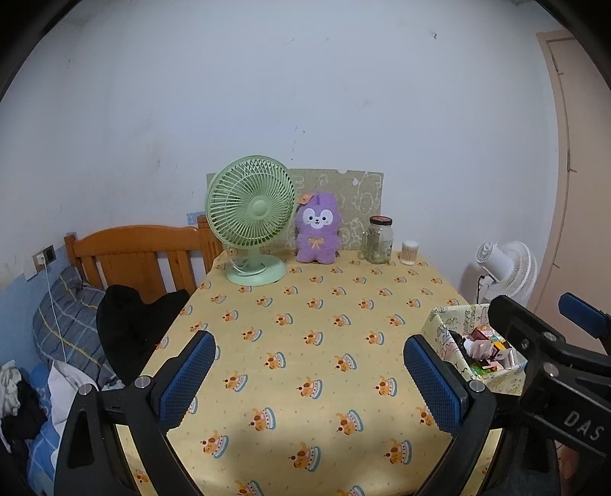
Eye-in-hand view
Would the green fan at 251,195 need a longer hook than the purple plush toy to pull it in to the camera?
no
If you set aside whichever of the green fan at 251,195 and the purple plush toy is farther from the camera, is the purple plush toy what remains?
no
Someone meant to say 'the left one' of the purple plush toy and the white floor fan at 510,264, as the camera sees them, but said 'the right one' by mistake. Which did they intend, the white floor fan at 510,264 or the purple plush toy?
the purple plush toy
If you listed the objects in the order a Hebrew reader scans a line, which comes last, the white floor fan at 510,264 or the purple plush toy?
the purple plush toy
